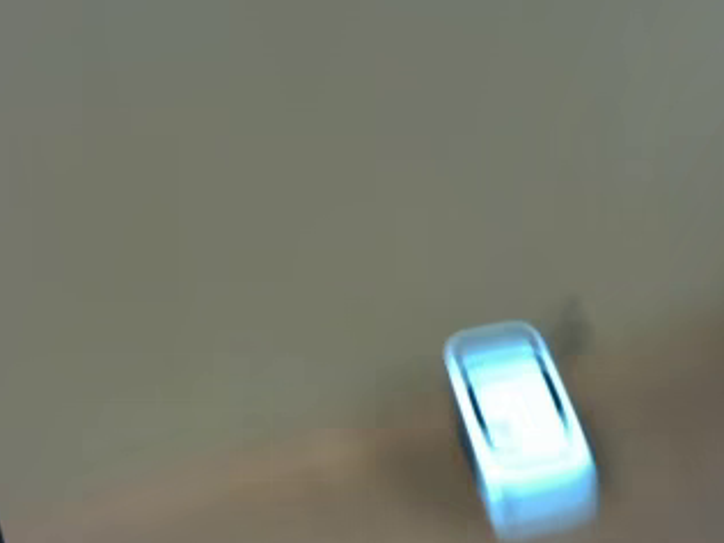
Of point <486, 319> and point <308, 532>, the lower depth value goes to point <308, 532>.
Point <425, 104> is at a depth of 57 cm.
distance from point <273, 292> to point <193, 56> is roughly 21 cm
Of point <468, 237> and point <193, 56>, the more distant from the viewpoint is point <468, 237>.
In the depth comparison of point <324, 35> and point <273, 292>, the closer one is point <324, 35>.
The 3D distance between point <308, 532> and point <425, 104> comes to 35 cm.
